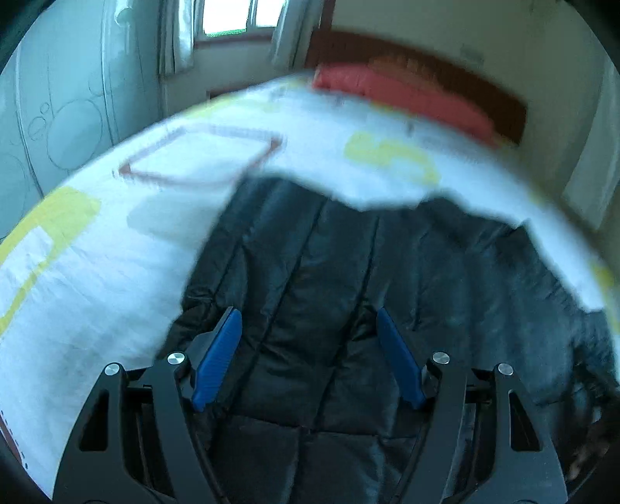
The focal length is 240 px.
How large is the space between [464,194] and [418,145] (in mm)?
209

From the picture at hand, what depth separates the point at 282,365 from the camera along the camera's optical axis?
0.338 feet

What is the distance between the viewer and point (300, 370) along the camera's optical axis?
0.102 metres

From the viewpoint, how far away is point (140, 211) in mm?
215

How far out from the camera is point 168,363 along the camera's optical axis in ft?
0.211

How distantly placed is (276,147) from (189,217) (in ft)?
0.669

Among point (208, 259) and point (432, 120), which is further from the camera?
point (432, 120)

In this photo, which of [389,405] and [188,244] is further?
[188,244]

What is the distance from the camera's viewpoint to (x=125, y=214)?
0.686ft

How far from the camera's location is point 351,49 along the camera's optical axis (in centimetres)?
100.2

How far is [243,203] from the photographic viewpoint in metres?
0.160

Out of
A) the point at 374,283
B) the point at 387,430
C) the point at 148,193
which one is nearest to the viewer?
the point at 387,430

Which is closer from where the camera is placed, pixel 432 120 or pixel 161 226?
pixel 161 226

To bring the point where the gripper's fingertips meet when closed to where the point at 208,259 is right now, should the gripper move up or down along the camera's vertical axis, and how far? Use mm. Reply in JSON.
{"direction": "up", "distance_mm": 30}

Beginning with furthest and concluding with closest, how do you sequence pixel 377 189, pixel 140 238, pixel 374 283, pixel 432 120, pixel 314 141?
1. pixel 432 120
2. pixel 314 141
3. pixel 377 189
4. pixel 140 238
5. pixel 374 283

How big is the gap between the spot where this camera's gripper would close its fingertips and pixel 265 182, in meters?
0.104

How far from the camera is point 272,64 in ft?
3.636

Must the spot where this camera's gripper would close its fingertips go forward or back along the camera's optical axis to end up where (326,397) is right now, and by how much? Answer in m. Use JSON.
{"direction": "back", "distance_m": 0.037}

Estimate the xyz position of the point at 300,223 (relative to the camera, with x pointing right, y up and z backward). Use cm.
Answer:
(-0.5, 1.9, -15.5)

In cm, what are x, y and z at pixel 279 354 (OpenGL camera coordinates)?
(-1.4, -4.9, -10.6)

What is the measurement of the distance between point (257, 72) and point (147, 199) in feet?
5.129

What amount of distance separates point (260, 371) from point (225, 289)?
4.6cm

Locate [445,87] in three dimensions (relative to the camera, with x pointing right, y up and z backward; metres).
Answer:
(0.803, 0.964, -0.980)

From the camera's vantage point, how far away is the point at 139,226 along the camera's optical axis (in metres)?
0.200

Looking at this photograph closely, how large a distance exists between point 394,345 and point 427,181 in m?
0.346

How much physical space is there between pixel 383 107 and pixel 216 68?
1367 mm

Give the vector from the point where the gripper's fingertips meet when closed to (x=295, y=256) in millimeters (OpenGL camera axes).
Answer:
(-7, 32, -8)
